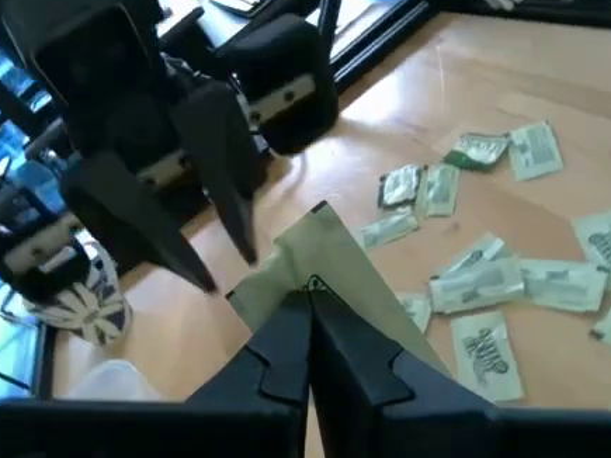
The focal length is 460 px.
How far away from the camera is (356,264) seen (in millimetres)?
108

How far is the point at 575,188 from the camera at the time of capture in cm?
36.3

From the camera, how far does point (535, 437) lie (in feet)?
0.116

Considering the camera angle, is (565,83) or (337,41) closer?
(565,83)

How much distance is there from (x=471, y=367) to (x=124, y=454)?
1.029ft

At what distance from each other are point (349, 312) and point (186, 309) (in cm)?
44.3

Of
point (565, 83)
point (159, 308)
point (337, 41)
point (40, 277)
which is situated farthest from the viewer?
point (337, 41)

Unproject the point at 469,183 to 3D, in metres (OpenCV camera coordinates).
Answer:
(0.142, -0.040, 0.417)

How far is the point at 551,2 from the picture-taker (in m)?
0.514

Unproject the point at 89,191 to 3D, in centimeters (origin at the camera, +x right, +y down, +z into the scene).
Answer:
(-9.0, -1.6, 18.0)

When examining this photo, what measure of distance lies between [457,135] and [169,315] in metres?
0.363

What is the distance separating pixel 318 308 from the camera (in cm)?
9.4

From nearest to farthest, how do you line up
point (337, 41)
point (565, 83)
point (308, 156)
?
point (565, 83)
point (308, 156)
point (337, 41)

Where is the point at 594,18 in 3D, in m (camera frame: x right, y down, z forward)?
(0.272, -0.199, 0.465)

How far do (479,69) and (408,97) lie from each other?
78mm

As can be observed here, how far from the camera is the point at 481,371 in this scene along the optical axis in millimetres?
307

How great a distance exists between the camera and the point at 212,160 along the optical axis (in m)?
0.184

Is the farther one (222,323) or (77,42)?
(222,323)

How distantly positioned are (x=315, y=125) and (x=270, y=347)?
7.23 inches

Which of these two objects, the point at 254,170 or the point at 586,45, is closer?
the point at 254,170

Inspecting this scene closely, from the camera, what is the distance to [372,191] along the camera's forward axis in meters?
0.475

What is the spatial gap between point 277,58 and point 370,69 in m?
0.457

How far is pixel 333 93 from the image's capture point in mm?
238
